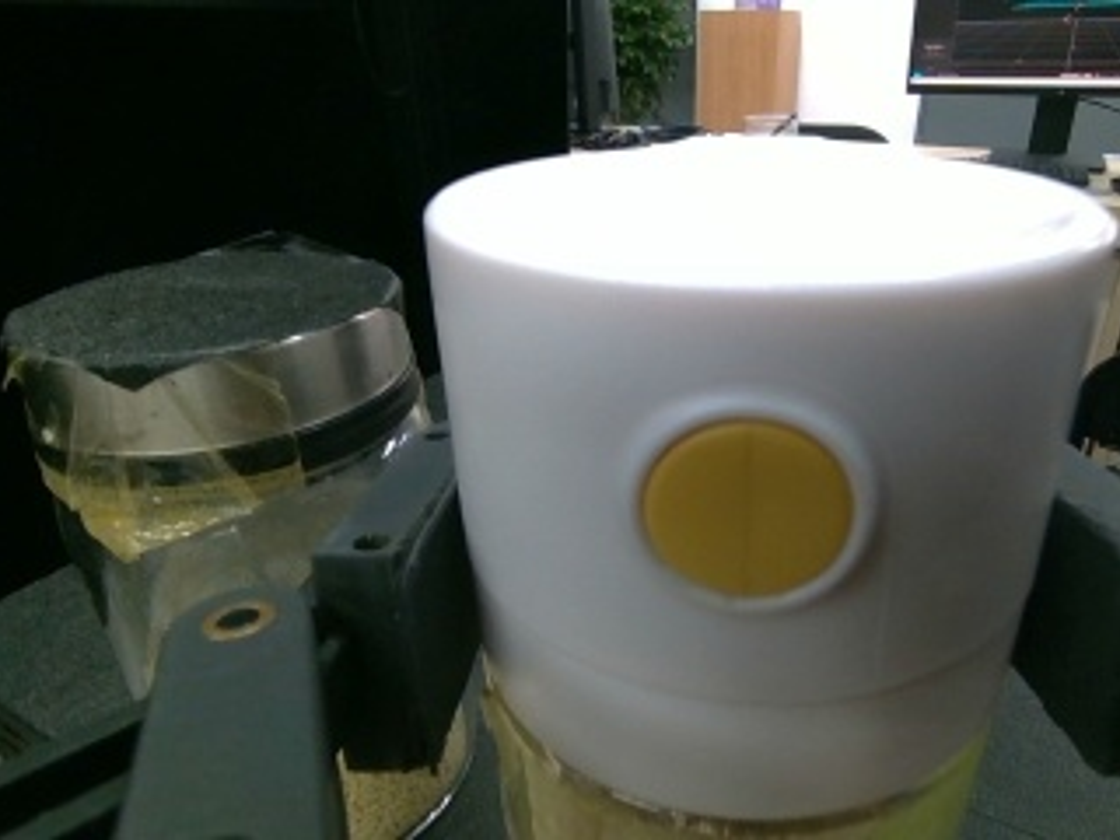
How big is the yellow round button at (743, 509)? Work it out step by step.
True size ≈ 1.5 cm
Edges: (645, 509), (852, 509)
Size in the image = 852 - 645 = 207 px
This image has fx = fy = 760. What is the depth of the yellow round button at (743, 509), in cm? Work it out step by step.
Depth = focal length · true size / size in the image = 760 · 1.5 / 207 = 5.5 cm
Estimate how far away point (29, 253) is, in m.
1.008
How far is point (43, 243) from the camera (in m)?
1.018
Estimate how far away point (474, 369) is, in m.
0.063
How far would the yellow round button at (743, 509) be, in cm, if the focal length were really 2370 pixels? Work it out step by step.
Depth = focal length · true size / size in the image = 2370 · 1.5 / 207 = 17.2 cm
